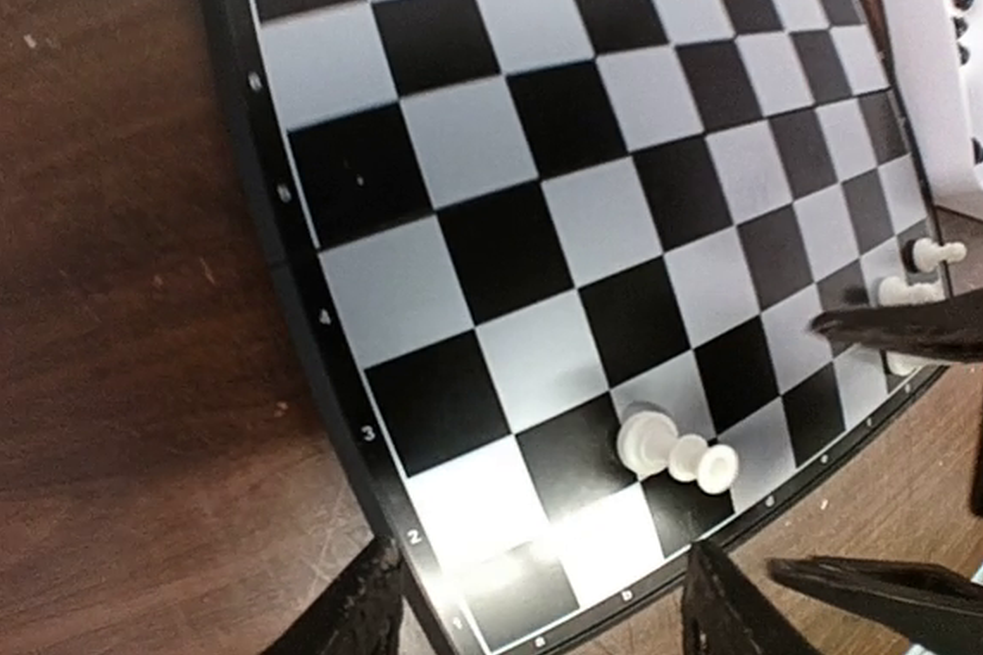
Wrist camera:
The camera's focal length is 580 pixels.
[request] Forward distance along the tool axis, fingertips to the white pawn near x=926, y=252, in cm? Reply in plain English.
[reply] The forward offset of the white pawn near x=926, y=252 from the gripper's fingertips along the gripper's pointing direction is 14.8 cm.
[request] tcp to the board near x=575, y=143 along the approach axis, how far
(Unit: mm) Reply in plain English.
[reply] The gripper's remaining advance to be level with the board near x=575, y=143 is 105 mm.
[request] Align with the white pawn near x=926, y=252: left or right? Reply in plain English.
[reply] To line up with the white pawn near x=926, y=252, the gripper must shift right.
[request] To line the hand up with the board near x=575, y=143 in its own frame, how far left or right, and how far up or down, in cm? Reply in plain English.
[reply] The alignment correction needed for the board near x=575, y=143 in the gripper's own frame is 0.8 cm to the right and 5.1 cm up.
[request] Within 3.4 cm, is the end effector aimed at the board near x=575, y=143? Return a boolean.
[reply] False
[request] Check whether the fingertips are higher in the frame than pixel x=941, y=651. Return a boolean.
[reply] True.
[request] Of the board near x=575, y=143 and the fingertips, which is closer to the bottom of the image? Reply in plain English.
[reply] The fingertips are nearer the bottom of the image than the board near x=575, y=143.
